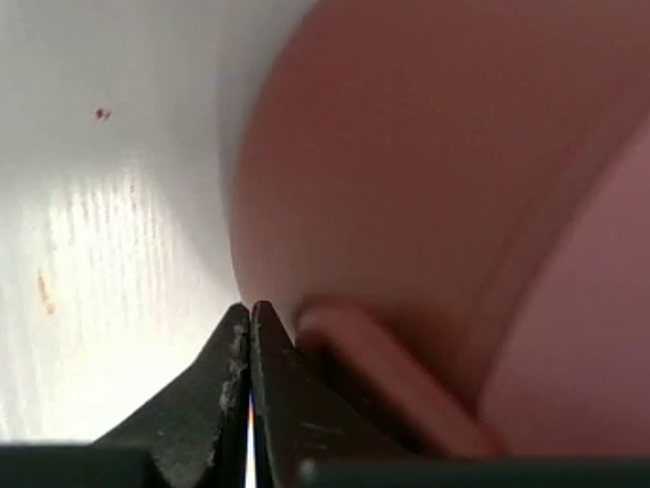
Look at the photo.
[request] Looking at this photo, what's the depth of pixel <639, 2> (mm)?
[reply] approximately 110 mm
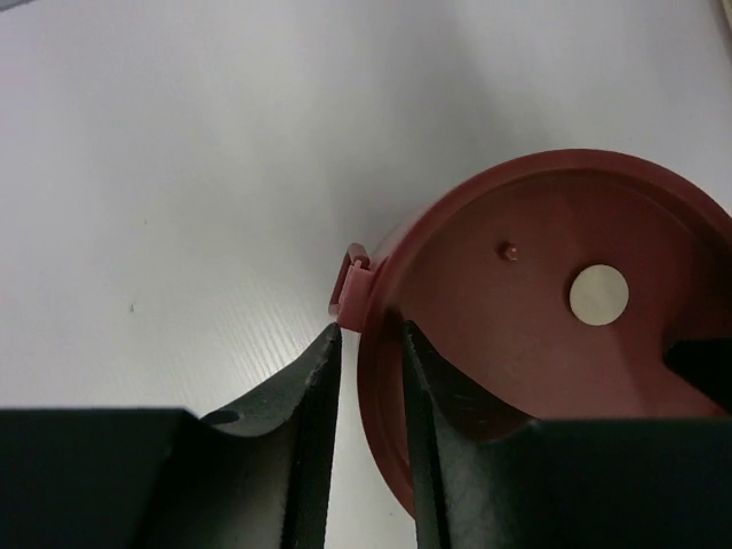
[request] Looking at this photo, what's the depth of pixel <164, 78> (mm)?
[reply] approximately 289 mm
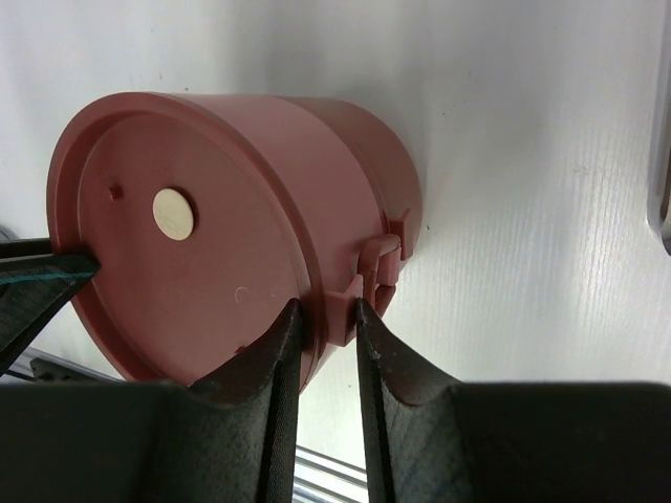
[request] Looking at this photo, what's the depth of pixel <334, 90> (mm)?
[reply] approximately 280 mm
